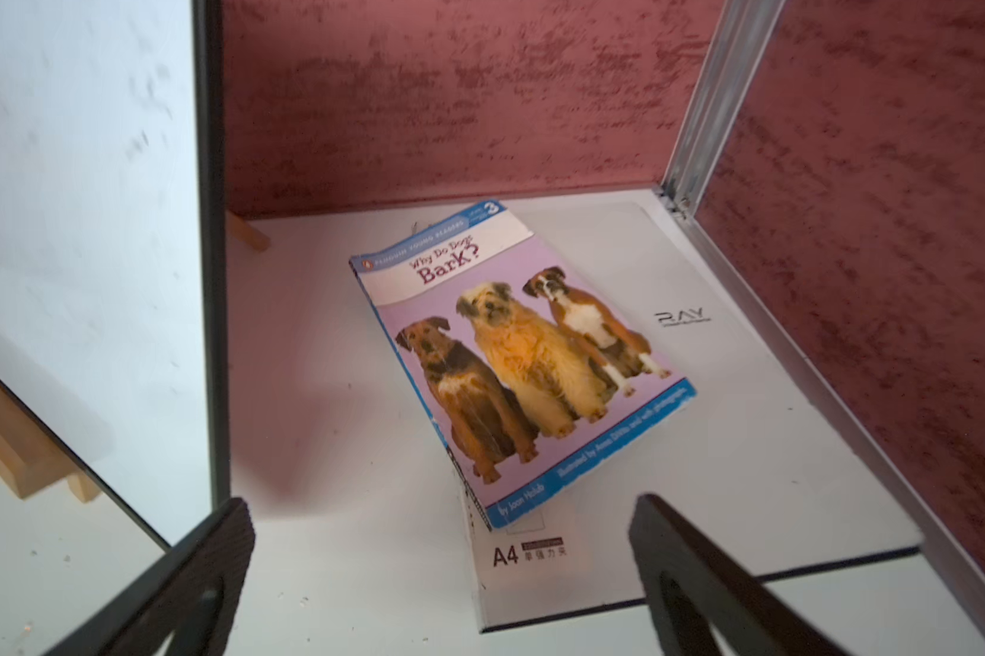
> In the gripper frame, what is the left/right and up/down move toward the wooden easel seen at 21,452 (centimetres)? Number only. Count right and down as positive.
[-23.6, 8.8]
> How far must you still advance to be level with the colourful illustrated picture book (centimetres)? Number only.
15.1
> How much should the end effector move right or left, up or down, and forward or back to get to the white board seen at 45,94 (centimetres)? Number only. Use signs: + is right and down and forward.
[-14.4, -8.4, 9.7]
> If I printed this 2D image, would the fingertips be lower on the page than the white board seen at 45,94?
yes
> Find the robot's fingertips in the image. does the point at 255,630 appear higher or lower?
lower
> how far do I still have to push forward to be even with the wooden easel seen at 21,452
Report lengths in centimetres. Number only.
10.0
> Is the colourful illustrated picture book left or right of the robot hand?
right
